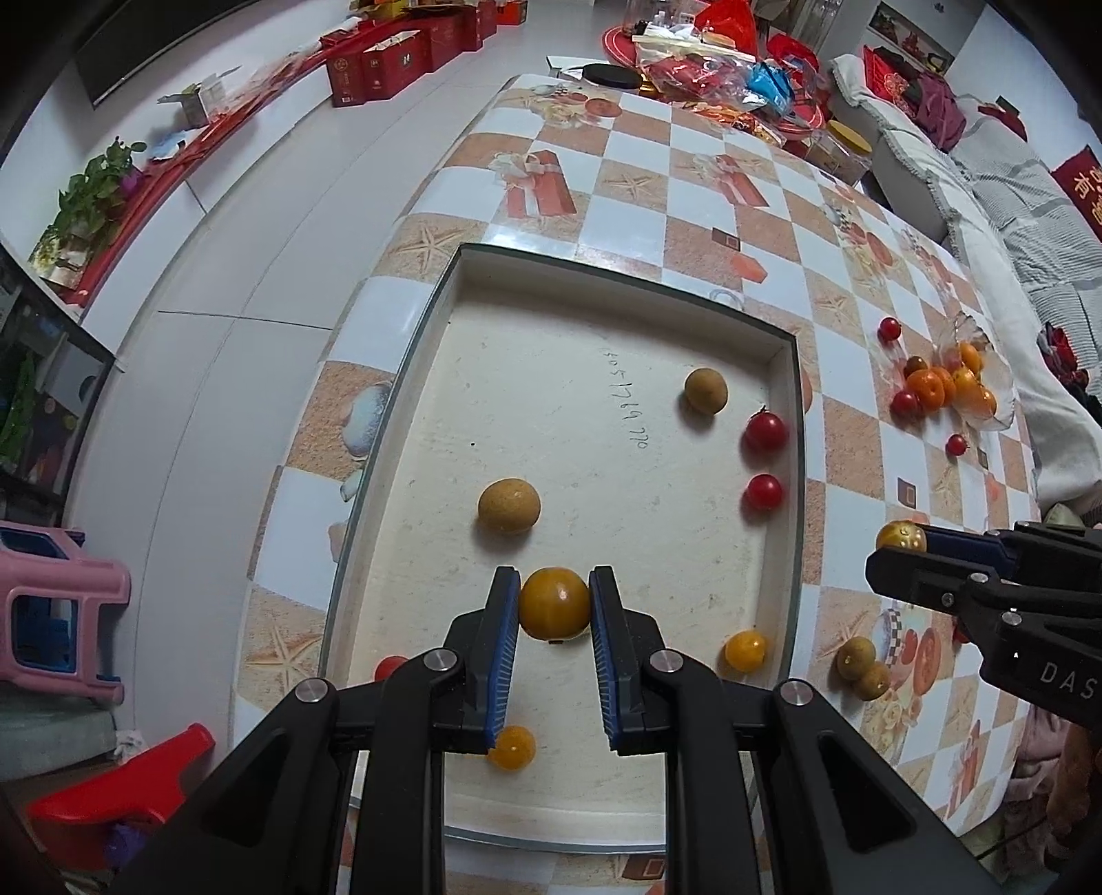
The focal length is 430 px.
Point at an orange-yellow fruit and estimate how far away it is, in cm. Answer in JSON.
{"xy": [554, 601], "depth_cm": 11.0}
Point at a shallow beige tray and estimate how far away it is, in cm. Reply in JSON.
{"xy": [620, 290], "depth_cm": 22.6}
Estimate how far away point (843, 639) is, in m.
0.206
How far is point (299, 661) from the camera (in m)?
0.169
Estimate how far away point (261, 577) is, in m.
0.178
